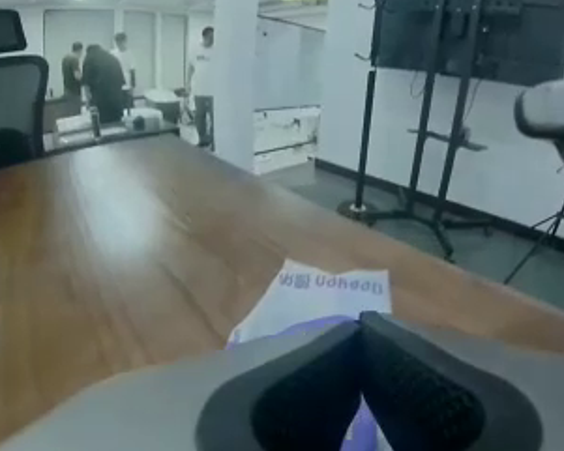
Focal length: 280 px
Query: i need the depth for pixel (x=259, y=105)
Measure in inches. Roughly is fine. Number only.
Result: 100
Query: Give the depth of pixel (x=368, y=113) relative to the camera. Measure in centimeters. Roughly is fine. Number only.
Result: 158
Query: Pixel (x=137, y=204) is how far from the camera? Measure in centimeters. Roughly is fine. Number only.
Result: 42
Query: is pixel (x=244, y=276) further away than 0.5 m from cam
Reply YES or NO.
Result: NO
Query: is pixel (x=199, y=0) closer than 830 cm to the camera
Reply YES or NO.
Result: YES
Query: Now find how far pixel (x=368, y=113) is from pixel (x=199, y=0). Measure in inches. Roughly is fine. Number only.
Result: 190
